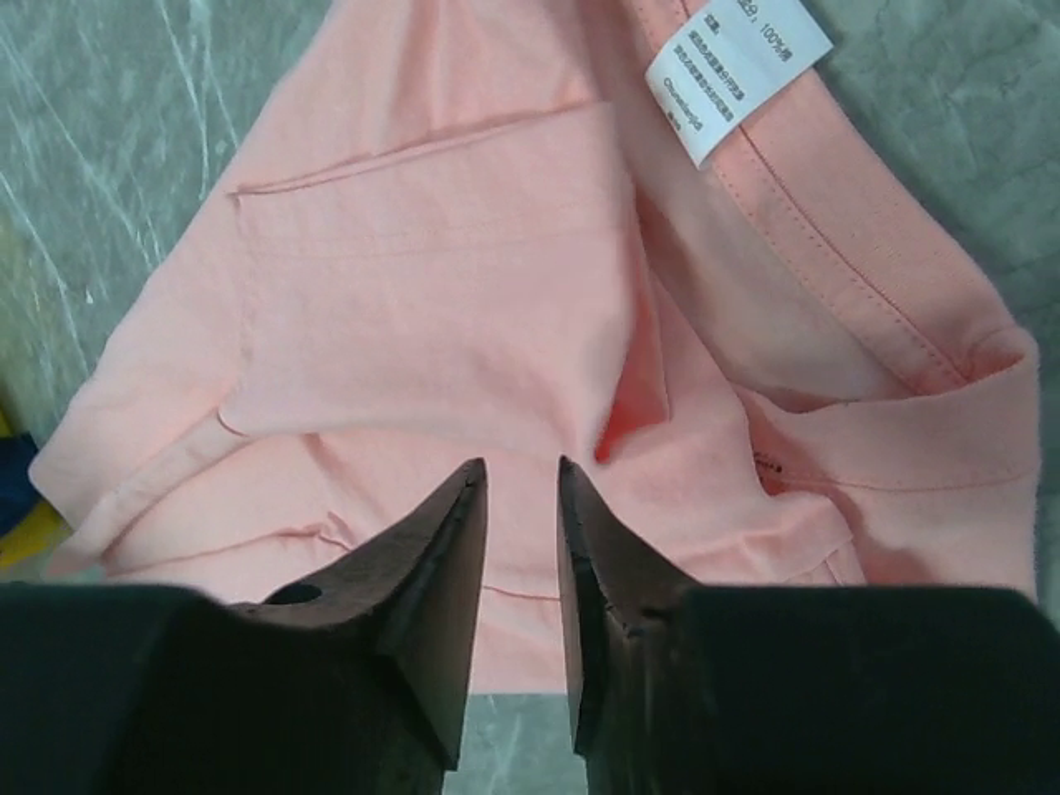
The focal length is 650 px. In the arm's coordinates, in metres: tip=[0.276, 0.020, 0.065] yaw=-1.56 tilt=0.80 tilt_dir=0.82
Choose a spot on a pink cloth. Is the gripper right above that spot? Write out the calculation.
Pink cloth: pixel (461, 249)
Spot straight below the gripper: (619, 417)
Offset right in the picture ≈ -0.056 m
Offset up in the picture ≈ 0.042 m
Picture right, in the arm's axes = (cos(yaw), sin(yaw)) = (cos(-1.56), sin(-1.56)) = (0.011, -1.000)
Picture up, in the arm's axes = (-sin(yaw), cos(yaw)) = (1.000, 0.011)
Move = offset right × picture right + offset up × picture up = -0.056 × (0.011, -1.000) + 0.042 × (1.000, 0.011) = (0.041, 0.056) m
Target = tip + move = (0.276, 0.020) + (0.041, 0.056) = (0.317, 0.076) m
Distance to move = √(0.041² + 0.056²) = 0.069 m
Lined up (within 0.02 m)? 0.069 ≥ 0.02, so no
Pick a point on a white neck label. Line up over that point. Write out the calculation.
White neck label: pixel (737, 50)
Spot straight below the gripper: (619, 417)
Offset right in the picture ≈ 0.025 m
Offset up in the picture ≈ 0.089 m
Picture right, in the arm's axes = (cos(yaw), sin(yaw)) = (cos(-1.56), sin(-1.56)) = (0.011, -1.000)
Picture up, in the arm's axes = (-sin(yaw), cos(yaw)) = (1.000, 0.011)
Move = offset right × picture right + offset up × picture up = 0.025 × (0.011, -1.000) + 0.089 × (1.000, 0.011) = (0.089, -0.024) m
Target = tip + move = (0.276, 0.020) + (0.089, -0.024) = (0.365, -0.004) m
Distance to move = √(0.089² + (-0.024)²) = 0.092 m
Lined up before the move (within 0.02 m)? 0.092 ≥ 0.02, so no
